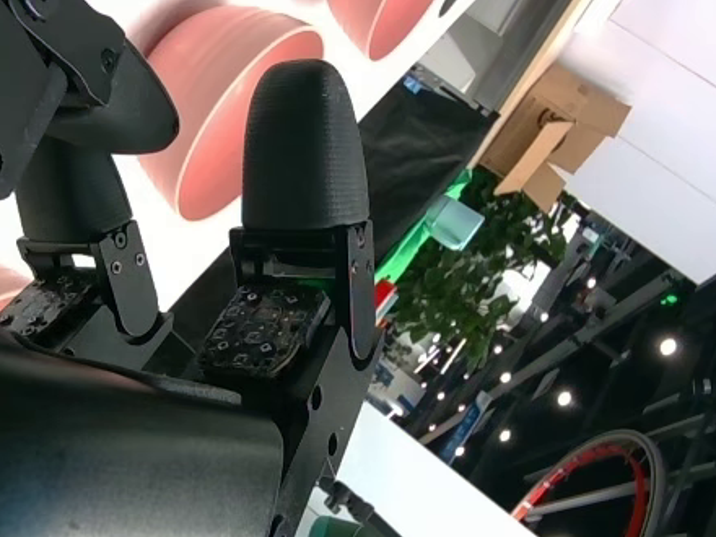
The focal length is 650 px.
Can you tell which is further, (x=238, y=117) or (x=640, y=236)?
(x=640, y=236)

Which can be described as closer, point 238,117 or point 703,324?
point 238,117

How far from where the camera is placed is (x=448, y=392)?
5354mm

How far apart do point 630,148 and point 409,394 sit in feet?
11.188

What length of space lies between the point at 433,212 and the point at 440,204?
20mm

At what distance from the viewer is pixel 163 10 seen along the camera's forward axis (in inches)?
11.67

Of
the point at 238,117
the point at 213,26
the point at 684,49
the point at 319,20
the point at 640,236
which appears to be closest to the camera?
the point at 213,26

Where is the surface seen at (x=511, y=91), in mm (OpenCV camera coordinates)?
(444, -515, 1904)

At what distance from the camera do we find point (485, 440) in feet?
17.443

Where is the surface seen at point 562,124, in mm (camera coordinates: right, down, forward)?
(672, -478, 2180)

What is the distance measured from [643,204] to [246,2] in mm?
2435

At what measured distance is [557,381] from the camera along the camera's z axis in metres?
5.135

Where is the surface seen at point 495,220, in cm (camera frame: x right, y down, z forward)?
(72.3, -25.6, 348.5)

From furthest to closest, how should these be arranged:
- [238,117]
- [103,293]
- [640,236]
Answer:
[640,236] → [238,117] → [103,293]

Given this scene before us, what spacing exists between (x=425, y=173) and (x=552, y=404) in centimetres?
445.9

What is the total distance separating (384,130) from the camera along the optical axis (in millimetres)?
1095

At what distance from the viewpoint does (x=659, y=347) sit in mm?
4922

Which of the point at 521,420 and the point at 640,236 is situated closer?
the point at 640,236

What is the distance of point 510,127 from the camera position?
2.234 metres

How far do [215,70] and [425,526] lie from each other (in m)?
1.988

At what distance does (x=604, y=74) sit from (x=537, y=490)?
3.787m

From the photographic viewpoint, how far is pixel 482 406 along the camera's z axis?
5258 millimetres

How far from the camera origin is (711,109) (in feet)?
6.928
